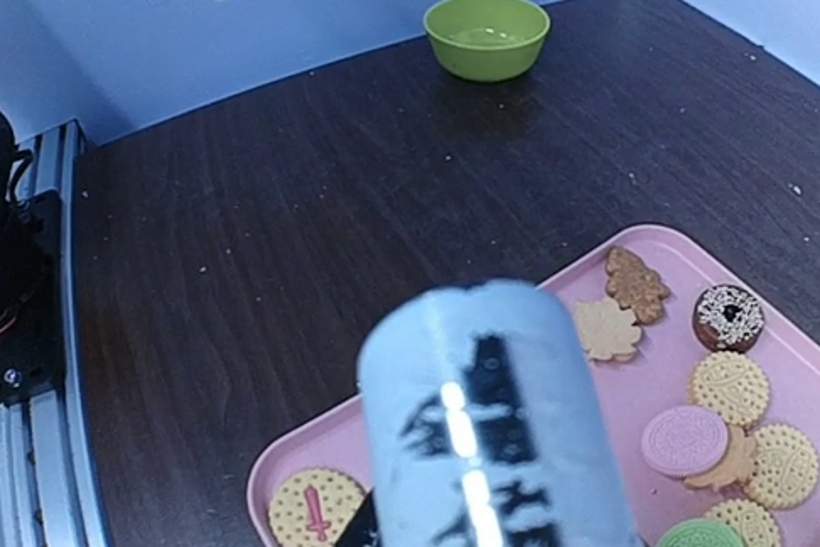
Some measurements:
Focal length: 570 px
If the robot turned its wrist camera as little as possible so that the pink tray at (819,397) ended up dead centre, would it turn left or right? Right.
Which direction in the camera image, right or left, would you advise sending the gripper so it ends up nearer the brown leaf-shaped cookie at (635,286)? Right.
